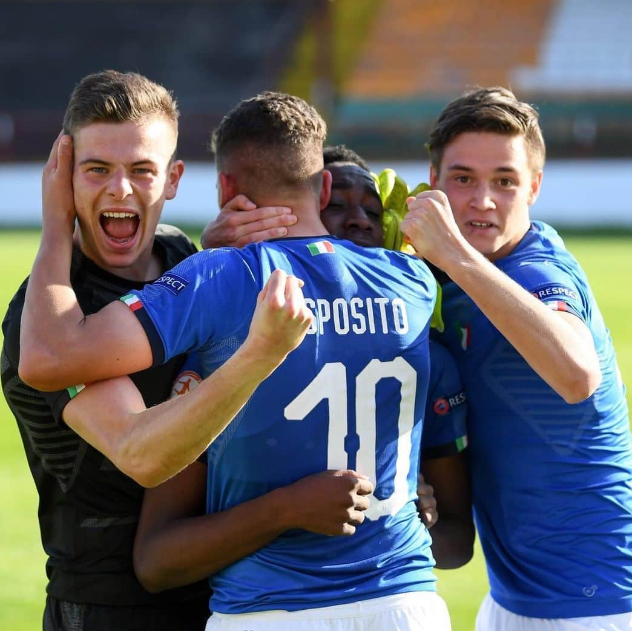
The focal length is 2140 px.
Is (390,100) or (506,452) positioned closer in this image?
(506,452)

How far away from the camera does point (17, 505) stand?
42.3ft

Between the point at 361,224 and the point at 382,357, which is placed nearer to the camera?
the point at 382,357

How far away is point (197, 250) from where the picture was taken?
266 inches

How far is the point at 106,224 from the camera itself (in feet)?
19.5

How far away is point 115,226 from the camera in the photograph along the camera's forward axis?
19.5 ft

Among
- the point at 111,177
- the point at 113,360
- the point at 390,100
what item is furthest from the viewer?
the point at 390,100

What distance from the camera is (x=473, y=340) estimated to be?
250 inches

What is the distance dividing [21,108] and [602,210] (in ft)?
62.7

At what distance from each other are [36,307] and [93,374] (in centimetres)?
31

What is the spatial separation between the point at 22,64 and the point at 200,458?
56.8 metres

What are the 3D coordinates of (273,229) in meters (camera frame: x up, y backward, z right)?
(0.22, -5.42, -0.11)

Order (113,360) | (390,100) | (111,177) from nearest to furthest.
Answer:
(113,360)
(111,177)
(390,100)

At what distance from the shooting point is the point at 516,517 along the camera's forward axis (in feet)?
20.4

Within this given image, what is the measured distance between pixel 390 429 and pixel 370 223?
1.21 m

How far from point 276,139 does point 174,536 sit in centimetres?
108

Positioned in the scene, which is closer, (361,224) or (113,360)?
(113,360)

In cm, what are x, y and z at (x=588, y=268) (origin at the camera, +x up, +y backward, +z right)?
(69, -3178, 406)

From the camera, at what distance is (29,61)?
61086 mm

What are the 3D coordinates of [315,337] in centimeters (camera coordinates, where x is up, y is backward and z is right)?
(-5, -508, 0)

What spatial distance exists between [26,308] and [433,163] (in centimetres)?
229

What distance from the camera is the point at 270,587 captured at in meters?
5.02

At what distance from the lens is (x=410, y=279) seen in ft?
18.0
